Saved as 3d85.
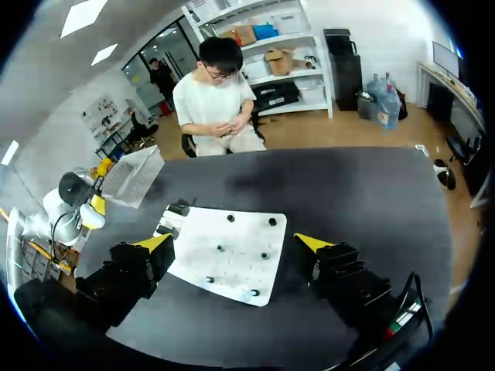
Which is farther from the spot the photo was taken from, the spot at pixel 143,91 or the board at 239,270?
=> spot at pixel 143,91
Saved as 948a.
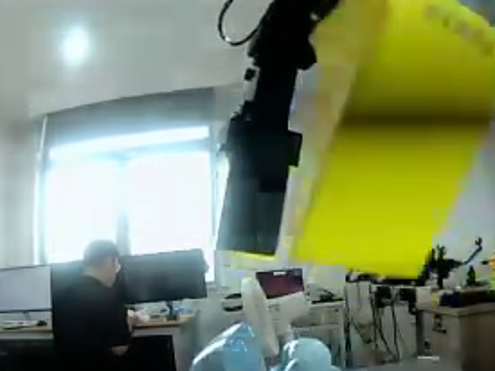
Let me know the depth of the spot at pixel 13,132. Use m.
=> 3.10
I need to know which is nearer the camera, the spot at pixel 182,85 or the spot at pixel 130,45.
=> spot at pixel 130,45
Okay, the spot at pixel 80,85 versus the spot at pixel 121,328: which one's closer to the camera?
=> spot at pixel 121,328
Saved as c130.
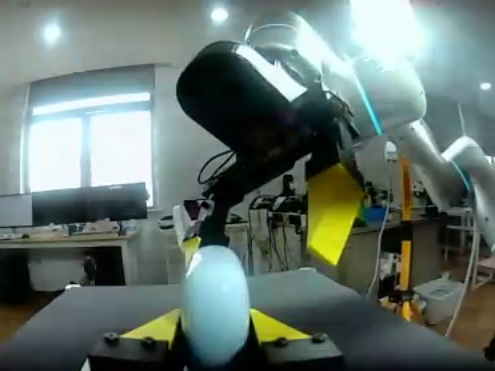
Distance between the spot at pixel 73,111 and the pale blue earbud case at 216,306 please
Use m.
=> 3.31
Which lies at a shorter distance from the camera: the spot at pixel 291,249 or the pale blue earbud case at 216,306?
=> pale blue earbud case at 216,306
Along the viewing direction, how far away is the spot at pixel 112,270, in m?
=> 1.95
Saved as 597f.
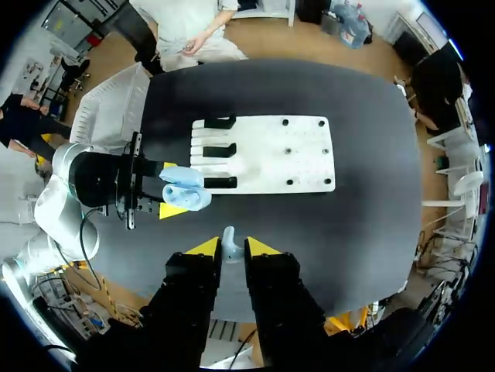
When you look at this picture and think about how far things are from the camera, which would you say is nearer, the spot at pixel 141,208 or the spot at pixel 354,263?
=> spot at pixel 141,208
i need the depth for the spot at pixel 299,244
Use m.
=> 0.30
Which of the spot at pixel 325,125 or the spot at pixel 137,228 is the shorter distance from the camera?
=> spot at pixel 325,125
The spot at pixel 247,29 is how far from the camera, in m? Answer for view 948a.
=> 2.48
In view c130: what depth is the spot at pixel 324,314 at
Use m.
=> 0.45
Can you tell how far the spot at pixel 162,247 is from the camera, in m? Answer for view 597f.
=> 0.34
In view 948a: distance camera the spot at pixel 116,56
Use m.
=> 2.57
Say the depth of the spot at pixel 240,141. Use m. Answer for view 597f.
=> 0.32
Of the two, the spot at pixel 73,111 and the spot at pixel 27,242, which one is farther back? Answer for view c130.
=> spot at pixel 73,111
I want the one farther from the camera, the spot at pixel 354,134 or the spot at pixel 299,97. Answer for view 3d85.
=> spot at pixel 299,97
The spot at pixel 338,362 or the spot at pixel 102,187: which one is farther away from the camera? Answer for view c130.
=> spot at pixel 102,187
